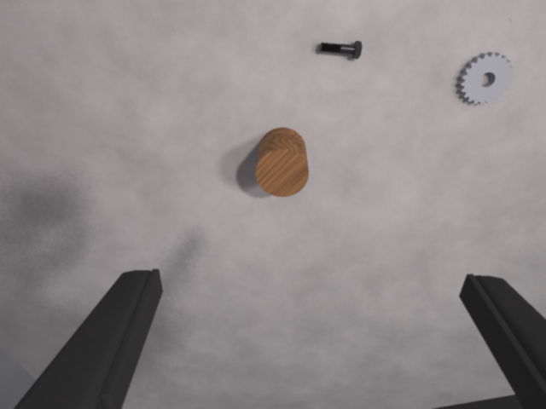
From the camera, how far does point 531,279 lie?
459mm

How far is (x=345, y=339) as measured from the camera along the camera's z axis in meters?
0.522

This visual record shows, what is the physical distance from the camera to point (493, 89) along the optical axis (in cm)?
33.9

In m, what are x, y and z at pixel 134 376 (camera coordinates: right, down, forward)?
(-0.207, 0.257, 0.575)

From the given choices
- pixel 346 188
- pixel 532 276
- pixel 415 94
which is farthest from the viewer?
pixel 532 276

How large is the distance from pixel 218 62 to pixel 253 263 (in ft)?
0.755

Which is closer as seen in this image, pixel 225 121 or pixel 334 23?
pixel 334 23

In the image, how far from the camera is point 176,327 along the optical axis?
51.8cm

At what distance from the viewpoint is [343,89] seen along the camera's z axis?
0.350 m

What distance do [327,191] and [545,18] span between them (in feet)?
0.772

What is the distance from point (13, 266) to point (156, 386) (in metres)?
0.272

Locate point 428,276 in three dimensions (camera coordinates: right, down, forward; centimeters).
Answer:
(18.7, 8.7, 46.1)

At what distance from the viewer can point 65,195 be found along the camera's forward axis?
416 mm

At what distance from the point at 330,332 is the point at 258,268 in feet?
0.476

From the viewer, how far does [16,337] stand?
0.537 m

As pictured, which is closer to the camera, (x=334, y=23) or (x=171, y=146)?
(x=334, y=23)

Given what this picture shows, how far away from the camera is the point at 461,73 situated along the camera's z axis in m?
0.341
